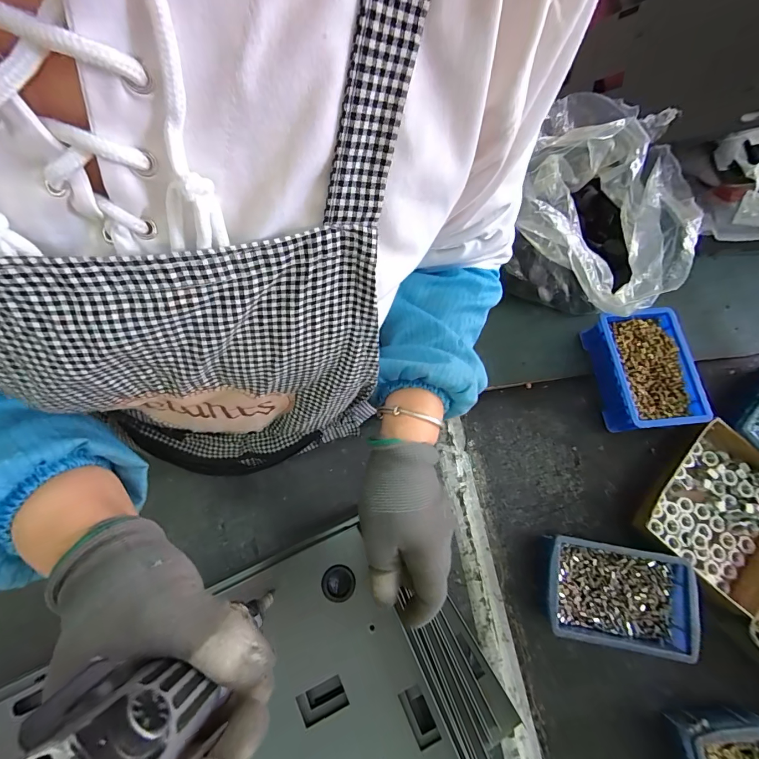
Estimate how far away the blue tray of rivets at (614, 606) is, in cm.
39.8
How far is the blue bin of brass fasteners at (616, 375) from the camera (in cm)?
45.3
